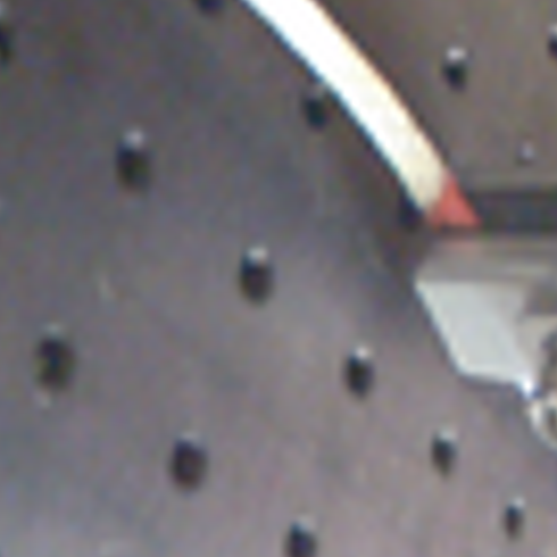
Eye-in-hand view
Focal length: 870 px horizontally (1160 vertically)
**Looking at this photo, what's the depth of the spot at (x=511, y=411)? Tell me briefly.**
The spot at (x=511, y=411) sits about 0.171 m away.

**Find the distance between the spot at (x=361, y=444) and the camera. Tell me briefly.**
About 0.148 m from the camera.

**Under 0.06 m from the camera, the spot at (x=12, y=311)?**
No.

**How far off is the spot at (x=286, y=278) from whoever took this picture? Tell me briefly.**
0.140 m from the camera.

